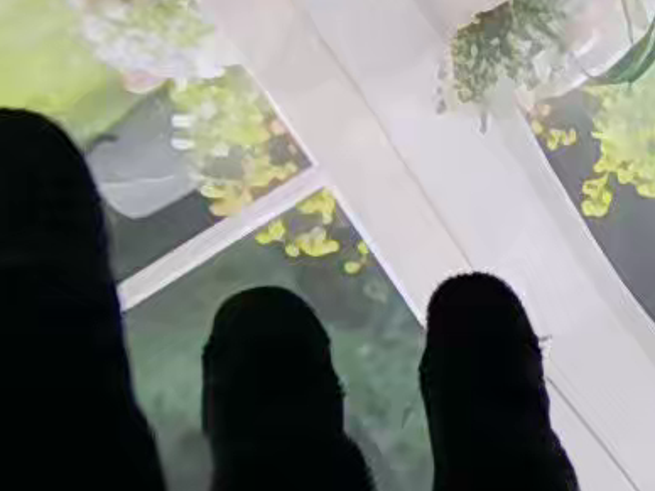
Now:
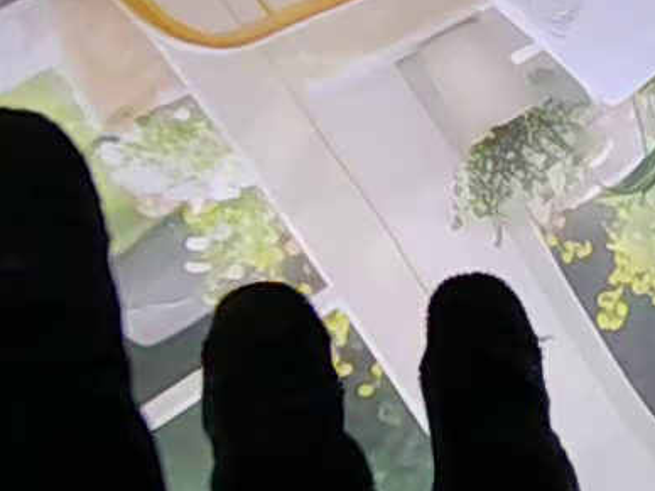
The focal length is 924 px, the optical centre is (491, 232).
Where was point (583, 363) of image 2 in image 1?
[567, 249]
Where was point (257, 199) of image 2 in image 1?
[241, 79]
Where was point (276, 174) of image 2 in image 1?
[260, 55]
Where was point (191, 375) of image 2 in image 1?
[178, 249]
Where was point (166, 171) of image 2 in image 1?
[149, 48]
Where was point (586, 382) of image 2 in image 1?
[569, 269]
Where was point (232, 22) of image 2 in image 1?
out of view
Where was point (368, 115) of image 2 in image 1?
out of view
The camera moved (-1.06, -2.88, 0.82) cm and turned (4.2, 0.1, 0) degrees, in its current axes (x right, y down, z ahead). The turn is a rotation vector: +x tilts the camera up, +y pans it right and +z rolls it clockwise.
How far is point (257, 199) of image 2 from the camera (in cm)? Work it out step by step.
Match in image 1: (241, 79)
Lens distortion: small
Without the rotation = (241, 79) rotated by (-4.2, -0.1, 0) degrees = (242, 148)
Disparity in y = 148 - 199 = -51 px
Pixels from centre = 148 - 232 = -84 px
Depth = (focal length * move down - pixels from centre * move ahead) / disparity = (924 * (-2.88) - (-84) * 0.82) / (-51) = (-2661.12 - (-68.88)) / (-51) = -2592.24 / (-51) = 50.8 cm
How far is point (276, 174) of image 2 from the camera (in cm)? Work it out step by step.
Match in image 1: (260, 55)
Lens distortion: small
Without the rotation = (260, 55) rotated by (-4.2, -0.1, 0) degrees = (261, 124)
Disparity in y = 124 - 174 = -50 px
Pixels from centre = 124 - 232 = -108 px
Depth = (focal length * move down - pixels from centre * move ahead) / disparity = (924 * (-2.88) - (-108) * 0.82) / (-50) = (-2661.12 - (-88.56)) / (-50) = -2572.56 / (-50) = 51.5 cm
